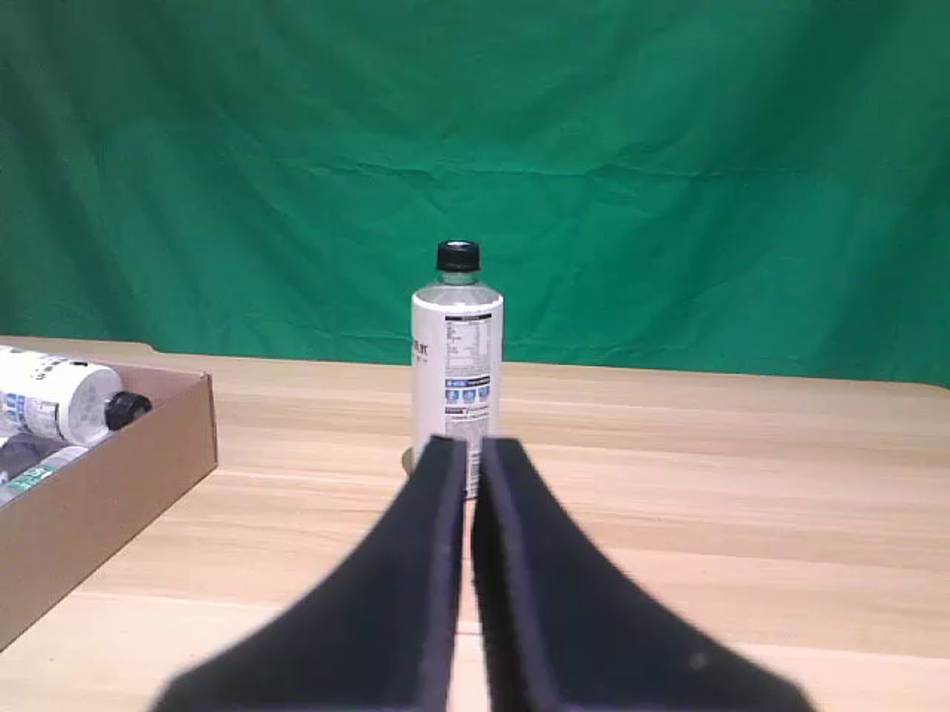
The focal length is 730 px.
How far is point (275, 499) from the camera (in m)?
0.545
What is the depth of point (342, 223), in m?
1.058
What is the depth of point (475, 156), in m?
1.012
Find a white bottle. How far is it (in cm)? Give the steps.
Pixel: (456, 312)
Edge pixels: (413, 368), (500, 368)
Apparent size = 500 - 413 = 87 px
Real size ≈ 6.3 cm
Depth = focal length × real size / apparent size = 730 × 6.3 / 87 = 52.9 cm
